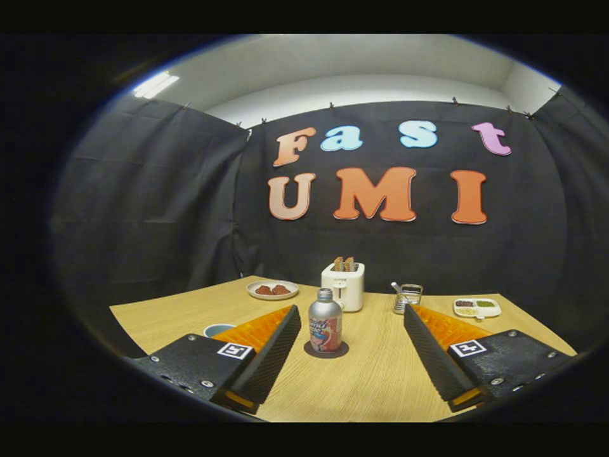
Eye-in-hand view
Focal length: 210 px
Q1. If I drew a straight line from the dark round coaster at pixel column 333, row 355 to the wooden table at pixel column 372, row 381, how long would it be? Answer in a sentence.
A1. Going straight from the dark round coaster at pixel column 333, row 355 to the wooden table at pixel column 372, row 381 covers 11.8 centimeters.

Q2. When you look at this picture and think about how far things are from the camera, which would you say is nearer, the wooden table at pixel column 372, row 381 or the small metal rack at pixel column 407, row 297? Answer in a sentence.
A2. Comparing the wooden table at pixel column 372, row 381 and the small metal rack at pixel column 407, row 297, the smaller distance from the camera belongs to the wooden table.

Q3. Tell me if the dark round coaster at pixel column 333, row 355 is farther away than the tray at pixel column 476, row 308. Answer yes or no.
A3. No

